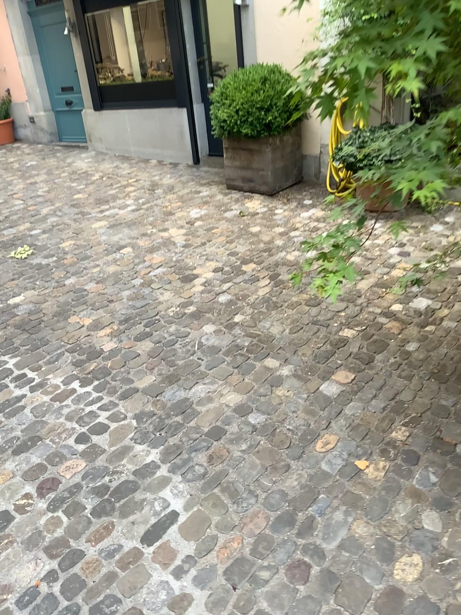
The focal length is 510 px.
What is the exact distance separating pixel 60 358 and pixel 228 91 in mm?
3131

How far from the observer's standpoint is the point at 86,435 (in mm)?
2176

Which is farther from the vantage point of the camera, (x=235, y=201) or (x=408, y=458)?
(x=235, y=201)

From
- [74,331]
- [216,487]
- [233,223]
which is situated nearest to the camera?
[216,487]

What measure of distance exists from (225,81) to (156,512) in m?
4.12

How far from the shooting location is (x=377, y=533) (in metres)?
1.66

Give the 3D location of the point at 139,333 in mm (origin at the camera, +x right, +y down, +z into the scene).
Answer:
(-510, 187, 2889)

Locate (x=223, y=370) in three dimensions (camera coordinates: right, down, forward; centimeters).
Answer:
(-3, 34, 253)

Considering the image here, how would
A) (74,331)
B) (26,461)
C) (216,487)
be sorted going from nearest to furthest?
(216,487), (26,461), (74,331)

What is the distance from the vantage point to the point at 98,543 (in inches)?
67.0

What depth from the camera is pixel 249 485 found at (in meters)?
1.88

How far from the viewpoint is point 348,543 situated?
164 cm

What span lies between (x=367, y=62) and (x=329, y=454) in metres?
1.47

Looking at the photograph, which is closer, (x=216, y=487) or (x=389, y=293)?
(x=216, y=487)

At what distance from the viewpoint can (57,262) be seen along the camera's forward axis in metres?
3.89

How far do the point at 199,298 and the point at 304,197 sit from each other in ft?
6.99

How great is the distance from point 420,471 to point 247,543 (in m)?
0.69

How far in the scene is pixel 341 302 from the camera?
119 inches

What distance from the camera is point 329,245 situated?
48.3 inches

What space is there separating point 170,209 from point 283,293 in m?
2.05

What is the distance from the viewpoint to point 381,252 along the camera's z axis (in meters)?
3.66

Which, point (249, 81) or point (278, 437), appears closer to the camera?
point (278, 437)

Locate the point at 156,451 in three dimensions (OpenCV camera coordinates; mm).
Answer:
(-297, 610, 2068)
